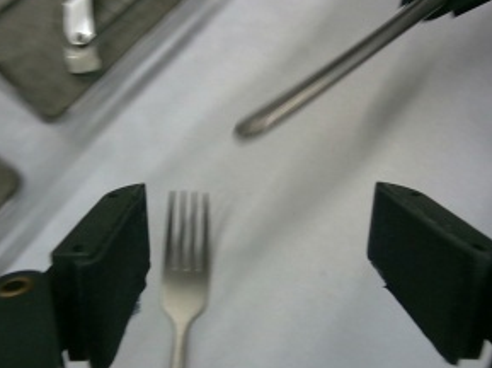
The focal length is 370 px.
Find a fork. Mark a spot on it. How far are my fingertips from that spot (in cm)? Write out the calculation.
Where the fingertips would meet: pixel (262, 207), depth ≈ 11.4 cm
Fork: pixel (184, 280), depth ≈ 18.6 cm
Ahead = object depth − fingertip depth = 18.6 − 11.4 = 7.2 cm
Right of the fingertips ≈ -3.3 cm
Down from the fingertips ≈ 4.2 cm
Straight-line distance = √(ahead² + right² + down²) = √(7.2² + (-3.3)² + 4.2²) = 9.0 cm
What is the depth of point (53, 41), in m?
0.171
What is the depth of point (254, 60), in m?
0.230
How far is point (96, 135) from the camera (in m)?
0.210
